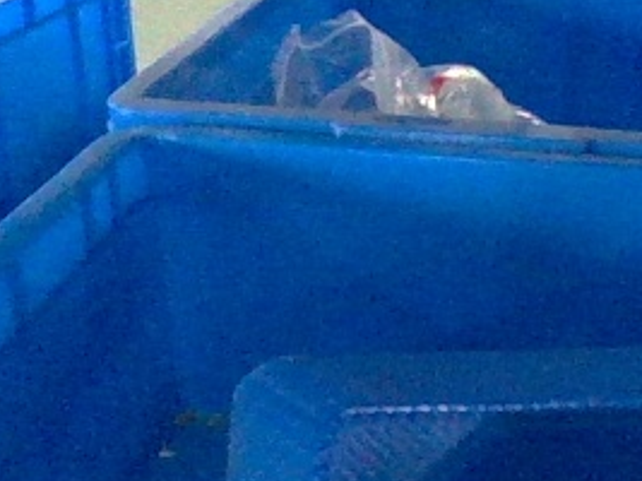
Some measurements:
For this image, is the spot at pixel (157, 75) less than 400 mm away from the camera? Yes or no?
no
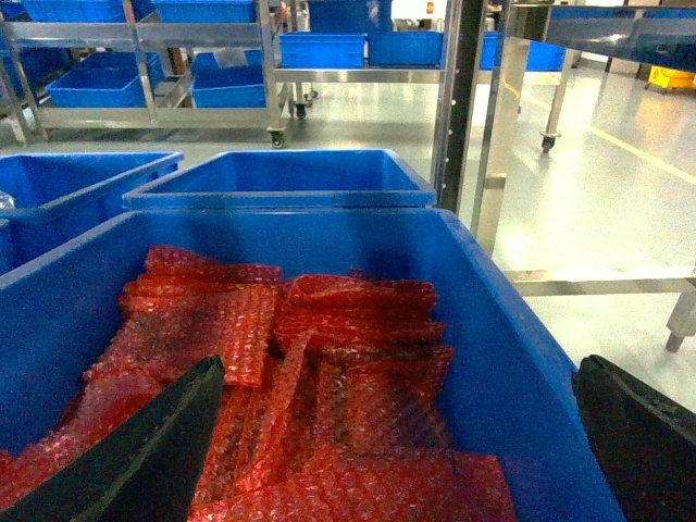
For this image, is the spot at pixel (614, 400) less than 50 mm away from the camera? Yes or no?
no
